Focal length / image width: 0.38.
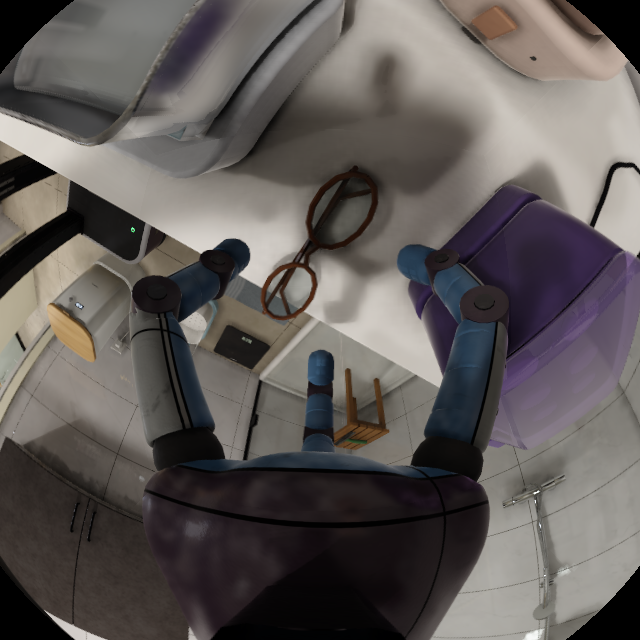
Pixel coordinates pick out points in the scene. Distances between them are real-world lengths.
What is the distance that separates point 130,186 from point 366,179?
0.171 m

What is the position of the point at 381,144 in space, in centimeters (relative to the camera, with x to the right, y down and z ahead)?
(3.7, -10.4, 11.5)

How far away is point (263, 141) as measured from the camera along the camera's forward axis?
0.379ft

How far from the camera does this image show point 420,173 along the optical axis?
0.125 metres

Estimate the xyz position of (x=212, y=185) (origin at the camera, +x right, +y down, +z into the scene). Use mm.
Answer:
(-71, -89, 133)

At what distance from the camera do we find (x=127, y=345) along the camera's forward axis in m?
1.154

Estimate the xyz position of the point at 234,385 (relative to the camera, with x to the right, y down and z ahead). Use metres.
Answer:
(-0.565, 0.433, 1.500)

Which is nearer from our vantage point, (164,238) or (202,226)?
(202,226)

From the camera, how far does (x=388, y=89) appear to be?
0.298 feet

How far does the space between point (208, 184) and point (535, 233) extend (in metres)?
0.198

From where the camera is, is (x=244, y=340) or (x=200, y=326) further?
(x=244, y=340)

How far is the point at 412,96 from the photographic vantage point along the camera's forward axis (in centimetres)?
9.2

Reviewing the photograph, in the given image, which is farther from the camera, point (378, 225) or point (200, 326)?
point (200, 326)

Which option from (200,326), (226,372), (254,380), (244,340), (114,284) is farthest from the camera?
(254,380)

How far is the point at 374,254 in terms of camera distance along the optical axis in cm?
16.5

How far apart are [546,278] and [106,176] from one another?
0.957ft

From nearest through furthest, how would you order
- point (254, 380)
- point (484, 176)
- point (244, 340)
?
point (484, 176)
point (244, 340)
point (254, 380)

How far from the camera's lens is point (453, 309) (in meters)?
0.079

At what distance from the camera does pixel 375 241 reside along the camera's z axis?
0.520 ft

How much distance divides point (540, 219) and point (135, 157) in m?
0.213

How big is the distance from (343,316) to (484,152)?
0.555 ft

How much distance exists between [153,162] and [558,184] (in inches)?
10.82

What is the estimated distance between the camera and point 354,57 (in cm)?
7.8
